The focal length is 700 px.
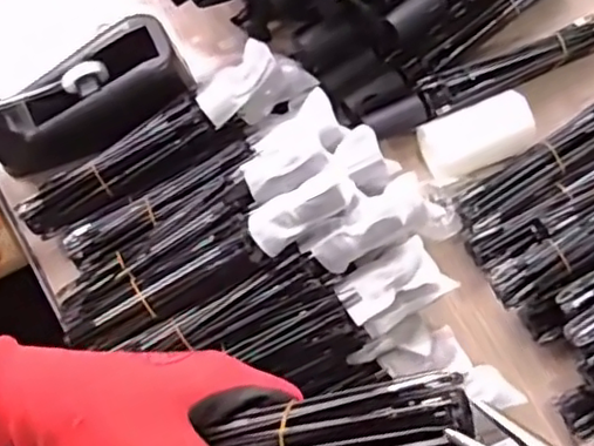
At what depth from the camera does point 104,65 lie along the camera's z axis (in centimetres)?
64.4

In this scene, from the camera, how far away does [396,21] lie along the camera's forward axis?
661mm

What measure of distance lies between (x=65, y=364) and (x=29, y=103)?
397mm

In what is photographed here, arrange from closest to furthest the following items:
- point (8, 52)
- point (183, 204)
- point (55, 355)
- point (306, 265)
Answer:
point (55, 355)
point (306, 265)
point (183, 204)
point (8, 52)

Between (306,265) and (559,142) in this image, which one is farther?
(559,142)

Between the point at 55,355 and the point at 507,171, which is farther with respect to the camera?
the point at 507,171

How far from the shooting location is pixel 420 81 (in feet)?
2.293

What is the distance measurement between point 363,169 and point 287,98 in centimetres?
11.5

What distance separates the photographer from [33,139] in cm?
65.8

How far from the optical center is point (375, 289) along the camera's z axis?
0.599m

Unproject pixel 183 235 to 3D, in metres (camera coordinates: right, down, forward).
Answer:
(-0.100, 0.011, 0.620)

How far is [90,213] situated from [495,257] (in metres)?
0.387

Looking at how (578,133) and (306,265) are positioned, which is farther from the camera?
(578,133)

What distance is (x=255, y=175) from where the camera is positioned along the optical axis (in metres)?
0.609

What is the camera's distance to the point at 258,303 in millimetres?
588

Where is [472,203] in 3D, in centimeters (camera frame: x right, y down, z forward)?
(16.9, -1.9, 67.6)

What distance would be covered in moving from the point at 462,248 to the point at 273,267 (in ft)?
0.720

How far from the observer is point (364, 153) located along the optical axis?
636 mm

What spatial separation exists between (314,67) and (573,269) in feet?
1.034

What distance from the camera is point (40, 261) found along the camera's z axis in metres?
0.707

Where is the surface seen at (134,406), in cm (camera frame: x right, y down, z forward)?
(-7.0, 7.9, 30.5)

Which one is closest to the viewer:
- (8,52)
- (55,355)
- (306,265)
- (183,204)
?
(55,355)

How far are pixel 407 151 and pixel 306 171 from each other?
17.4cm
